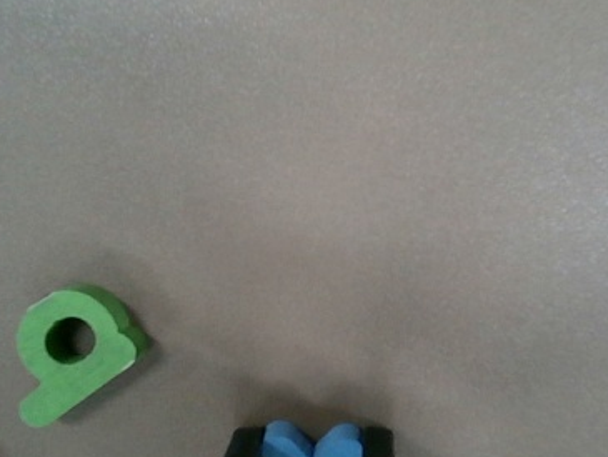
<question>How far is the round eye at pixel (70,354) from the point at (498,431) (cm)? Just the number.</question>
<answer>10.3</answer>
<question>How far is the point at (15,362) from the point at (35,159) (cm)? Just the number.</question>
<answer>4.9</answer>
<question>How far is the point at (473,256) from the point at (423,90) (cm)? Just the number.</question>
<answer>3.9</answer>
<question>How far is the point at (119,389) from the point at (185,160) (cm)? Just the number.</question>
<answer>5.7</answer>
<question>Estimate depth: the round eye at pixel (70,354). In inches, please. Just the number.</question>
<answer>6.1</answer>
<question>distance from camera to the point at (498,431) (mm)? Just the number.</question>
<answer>151</answer>
